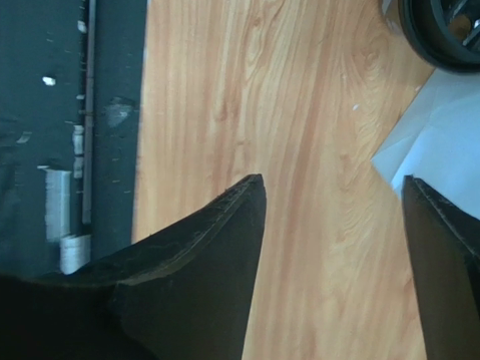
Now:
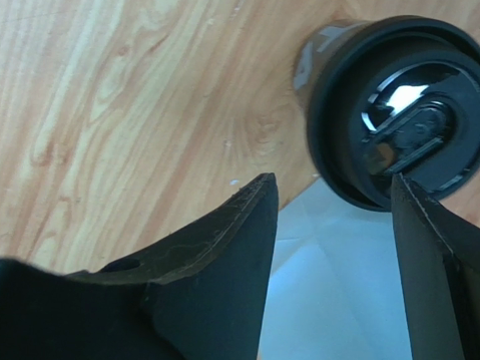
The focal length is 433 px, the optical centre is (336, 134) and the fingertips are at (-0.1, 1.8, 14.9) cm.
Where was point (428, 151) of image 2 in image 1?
out of view
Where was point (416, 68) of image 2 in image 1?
out of view
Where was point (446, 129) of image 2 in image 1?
out of view
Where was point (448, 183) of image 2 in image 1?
out of view
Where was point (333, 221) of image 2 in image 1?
[440, 108]
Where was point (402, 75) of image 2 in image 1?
out of view
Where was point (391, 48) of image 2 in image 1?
out of view
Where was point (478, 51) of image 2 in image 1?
out of view
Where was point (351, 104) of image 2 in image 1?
out of view
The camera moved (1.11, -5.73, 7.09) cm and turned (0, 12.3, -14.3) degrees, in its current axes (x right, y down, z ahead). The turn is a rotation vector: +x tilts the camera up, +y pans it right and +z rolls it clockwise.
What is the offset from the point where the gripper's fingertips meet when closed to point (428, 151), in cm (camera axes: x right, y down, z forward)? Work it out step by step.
In image 1: out of view, so can't triangulate
Depth by eye ≈ 18.4 cm
Right of the camera = (x - centre x) * depth / focal length = (428 - 336) * 18.4 / 433 = 3.9 cm
Down from the camera = (y - centre y) * depth / focal length = (151 - 134) * 18.4 / 433 = 0.7 cm
From the fingertips = (right, down, depth) - fingertips = (3.9, 0.7, 18.4) - (-0.1, 1.8, 14.9) = (4.0, -1.1, 3.5) cm
Between the fingers? no
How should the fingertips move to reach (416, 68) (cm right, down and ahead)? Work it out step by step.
In image 1: out of view, so can't triangulate
Depth by eye ≈ 16.5 cm
Right of the camera = (x - centre x) * depth / focal length = (416 - 336) * 16.5 / 433 = 3.0 cm
Down from the camera = (y - centre y) * depth / focal length = (68 - 134) * 16.5 / 433 = -2.5 cm
From the fingertips = (right, down, depth) - fingertips = (3.0, -2.5, 16.5) - (-0.1, 1.8, 14.9) = (3.1, -4.3, 1.6) cm
Between the fingers? no
